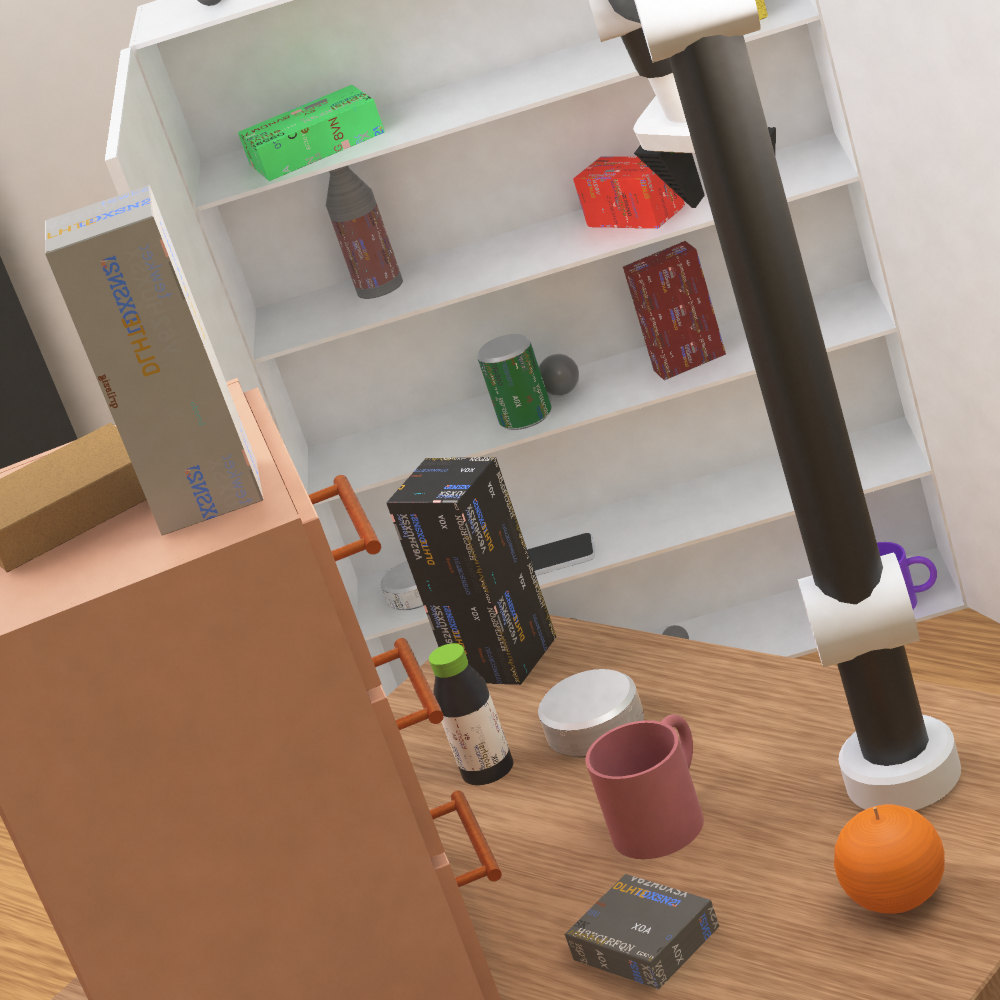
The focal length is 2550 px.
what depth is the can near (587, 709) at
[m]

2.11 meters

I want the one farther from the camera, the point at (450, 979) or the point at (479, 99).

the point at (479, 99)

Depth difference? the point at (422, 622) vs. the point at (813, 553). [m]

1.64 meters

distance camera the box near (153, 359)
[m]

1.63 meters

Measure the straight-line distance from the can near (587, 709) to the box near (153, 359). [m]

0.62 meters

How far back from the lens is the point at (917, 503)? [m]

3.65 meters

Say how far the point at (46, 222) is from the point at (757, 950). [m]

0.72 meters

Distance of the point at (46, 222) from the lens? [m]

1.64 meters

